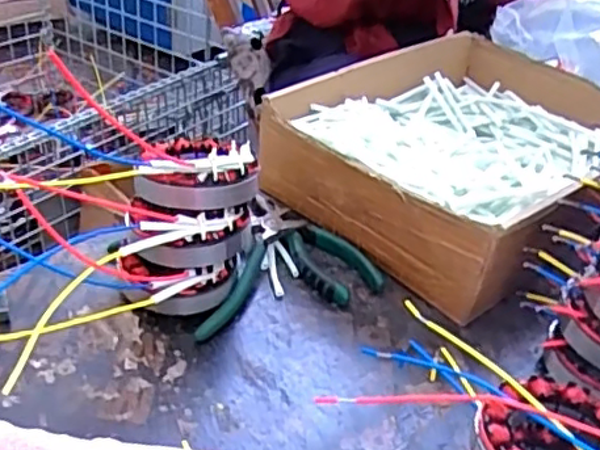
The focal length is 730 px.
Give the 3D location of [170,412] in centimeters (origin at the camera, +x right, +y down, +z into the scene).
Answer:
(-8.0, 11.6, 45.1)

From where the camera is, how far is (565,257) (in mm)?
505

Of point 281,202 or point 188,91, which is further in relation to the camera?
point 188,91

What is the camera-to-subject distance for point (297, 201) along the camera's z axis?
24.39 inches

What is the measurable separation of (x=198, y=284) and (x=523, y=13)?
0.47 metres

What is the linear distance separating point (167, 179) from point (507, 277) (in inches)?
10.19

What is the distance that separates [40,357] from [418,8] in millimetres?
752

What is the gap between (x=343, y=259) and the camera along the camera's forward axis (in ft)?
1.93

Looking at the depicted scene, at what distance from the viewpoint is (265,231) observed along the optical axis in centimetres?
58.5

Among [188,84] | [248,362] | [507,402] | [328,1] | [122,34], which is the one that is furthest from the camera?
[122,34]

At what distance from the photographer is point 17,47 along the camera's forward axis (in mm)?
1763

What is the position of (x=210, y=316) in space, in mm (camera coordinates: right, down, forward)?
(-62, 64, 510)

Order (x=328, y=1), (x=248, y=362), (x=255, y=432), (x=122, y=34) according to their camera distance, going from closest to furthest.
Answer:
(x=255, y=432) < (x=248, y=362) < (x=328, y=1) < (x=122, y=34)

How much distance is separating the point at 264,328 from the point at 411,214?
13.3cm

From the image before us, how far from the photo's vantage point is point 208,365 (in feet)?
1.61

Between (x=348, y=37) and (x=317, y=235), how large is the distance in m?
0.53

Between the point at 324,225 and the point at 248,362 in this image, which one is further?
the point at 324,225

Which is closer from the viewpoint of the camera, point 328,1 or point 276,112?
point 276,112

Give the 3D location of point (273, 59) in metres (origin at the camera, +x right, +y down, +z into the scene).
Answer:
(-0.042, -0.263, 1.165)

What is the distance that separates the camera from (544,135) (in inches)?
28.99

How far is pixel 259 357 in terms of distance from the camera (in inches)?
19.54

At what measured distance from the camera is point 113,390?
0.46m

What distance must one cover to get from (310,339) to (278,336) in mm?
23
